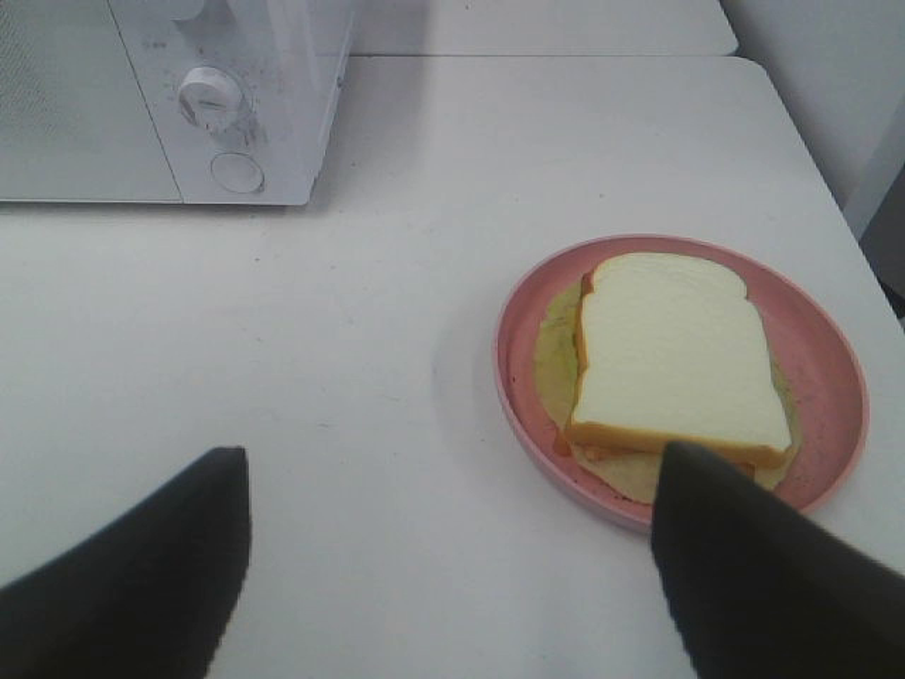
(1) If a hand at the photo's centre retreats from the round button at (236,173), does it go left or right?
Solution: right
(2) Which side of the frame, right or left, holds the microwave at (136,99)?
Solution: left
